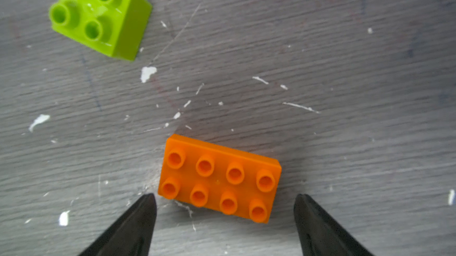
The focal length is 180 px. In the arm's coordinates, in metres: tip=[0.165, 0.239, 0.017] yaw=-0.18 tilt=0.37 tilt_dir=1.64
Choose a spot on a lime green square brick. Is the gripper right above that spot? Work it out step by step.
Lime green square brick: pixel (101, 13)
Where the gripper would land: (231, 202)
Error right in the picture ≈ -0.058 m
Error up in the picture ≈ 0.089 m
Picture right, in the arm's axes = (cos(yaw), sin(yaw)) = (cos(-0.18), sin(-0.18)) = (0.984, -0.179)
Picture up, in the arm's axes = (-sin(yaw), cos(yaw)) = (0.179, 0.984)
Move = error right × picture right + error up × picture up = -0.058 × (0.984, -0.179) + 0.089 × (0.179, 0.984) = (-0.041, 0.098) m
New position = tip + move = (0.165, 0.239) + (-0.041, 0.098) = (0.124, 0.337) m
Length of the move = √((-0.041)² + 0.098²) = 0.106 m
Lined up (within 0.02 m)? 0.106 ≥ 0.02, so no
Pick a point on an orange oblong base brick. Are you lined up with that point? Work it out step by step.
Orange oblong base brick: pixel (226, 180)
Where the gripper would land: (231, 202)
Error right in the picture ≈ -0.003 m
Error up in the picture ≈ 0.015 m
Picture right, in the arm's axes = (cos(yaw), sin(yaw)) = (cos(-0.18), sin(-0.18)) = (0.984, -0.179)
Picture up, in the arm's axes = (-sin(yaw), cos(yaw)) = (0.179, 0.984)
Move = error right × picture right + error up × picture up = -0.003 × (0.984, -0.179) + 0.015 × (0.179, 0.984) = (0.000, 0.015) m
New position = tip + move = (0.165, 0.239) + (0.000, 0.015) = (0.165, 0.254) m
Length of the move = √(0.000² + 0.015²) = 0.015 m
Lined up (within 0.02 m)? 0.015 < 0.02, so yes
